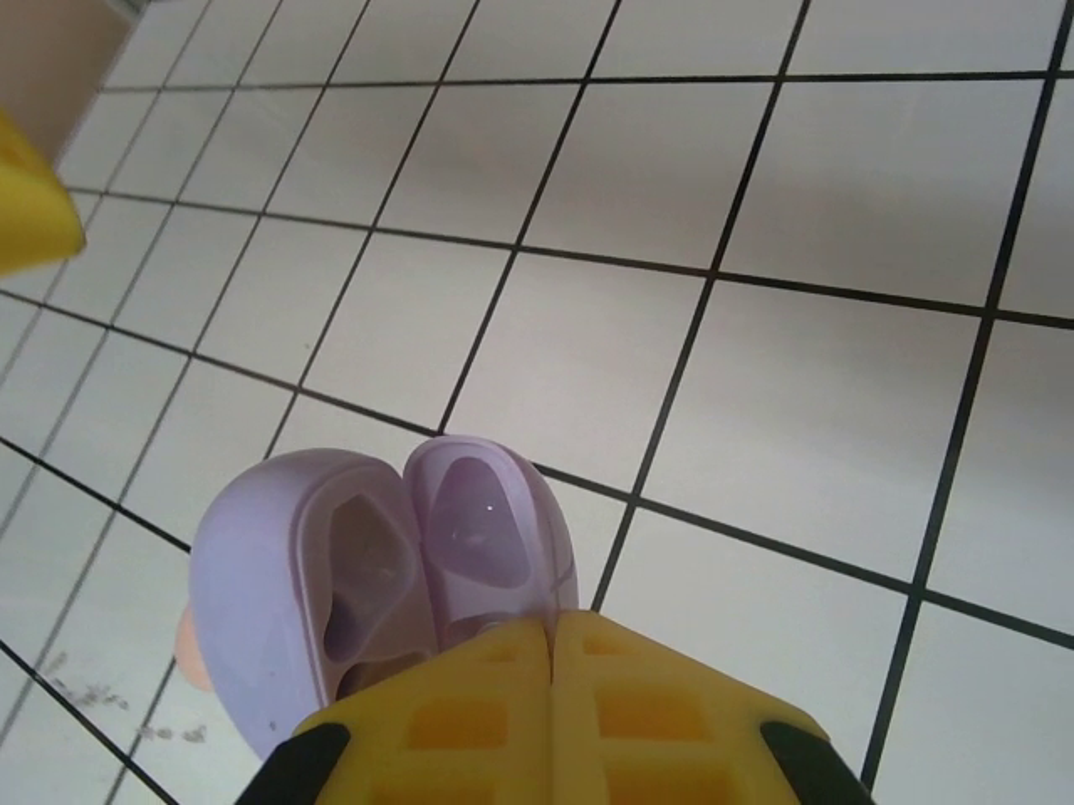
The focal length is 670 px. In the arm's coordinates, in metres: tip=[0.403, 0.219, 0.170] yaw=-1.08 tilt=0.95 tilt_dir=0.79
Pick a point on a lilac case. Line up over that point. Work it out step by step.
Lilac case: pixel (338, 571)
Going straight down, the gripper lands at: (730, 684)
Error right in the image ≈ -0.020 m
Error up in the image ≈ 0.009 m
Image right, in the arm's axes = (cos(yaw), sin(yaw)) = (cos(-1.08), sin(-1.08)) = (0.471, -0.882)
Image up, in the arm's axes = (-sin(yaw), cos(yaw)) = (0.882, 0.471)
Move = error right × image right + error up × image up = -0.020 × (0.471, -0.882) + 0.009 × (0.882, 0.471) = (-0.001, 0.022) m
New position = tip + move = (0.403, 0.219) + (-0.001, 0.022) = (0.402, 0.241) m
Length of the move = √((-0.001)² + 0.022²) = 0.022 m
Lined up already (within 0.02 m)? 0.022 ≥ 0.02, so no
